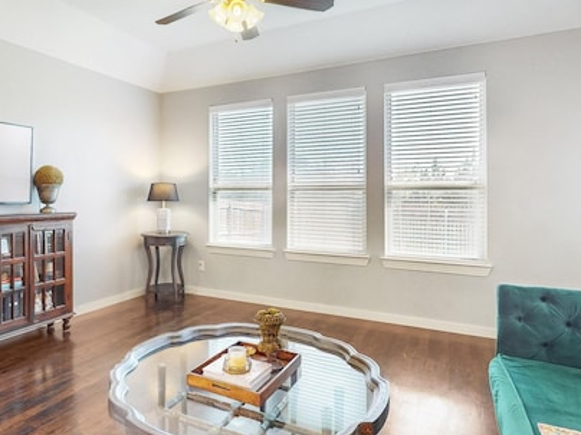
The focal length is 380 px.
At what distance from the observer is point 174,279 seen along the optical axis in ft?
15.5

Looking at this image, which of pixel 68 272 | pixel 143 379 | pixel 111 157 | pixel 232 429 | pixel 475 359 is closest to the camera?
pixel 232 429

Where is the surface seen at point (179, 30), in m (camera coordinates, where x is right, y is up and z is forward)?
(-1.20, 2.05, 4.08)

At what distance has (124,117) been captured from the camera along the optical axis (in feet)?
15.3

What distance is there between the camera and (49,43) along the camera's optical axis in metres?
3.75

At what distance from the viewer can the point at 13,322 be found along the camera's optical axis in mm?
3328

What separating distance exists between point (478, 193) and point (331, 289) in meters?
1.80

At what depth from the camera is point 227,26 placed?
7.73 ft

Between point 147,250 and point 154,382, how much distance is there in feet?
10.2

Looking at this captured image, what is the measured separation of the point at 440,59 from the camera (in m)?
3.50

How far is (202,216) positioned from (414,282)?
8.93 ft

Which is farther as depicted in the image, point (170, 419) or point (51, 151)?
point (51, 151)

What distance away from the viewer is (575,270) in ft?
10.3

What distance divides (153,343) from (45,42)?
3.25 metres

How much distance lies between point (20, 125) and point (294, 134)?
2.62 metres

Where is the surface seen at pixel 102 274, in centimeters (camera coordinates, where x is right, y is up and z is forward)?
(-212, -64, 451)

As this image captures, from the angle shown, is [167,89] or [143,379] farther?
[167,89]

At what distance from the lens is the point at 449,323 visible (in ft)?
11.9

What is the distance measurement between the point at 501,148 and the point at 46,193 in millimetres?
4253

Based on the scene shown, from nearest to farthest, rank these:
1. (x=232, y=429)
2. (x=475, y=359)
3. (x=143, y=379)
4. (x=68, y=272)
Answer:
(x=232, y=429) → (x=143, y=379) → (x=475, y=359) → (x=68, y=272)

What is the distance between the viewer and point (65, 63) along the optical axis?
4.00 metres

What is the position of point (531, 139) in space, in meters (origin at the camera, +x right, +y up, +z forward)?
(2.15, 0.70, 3.21)
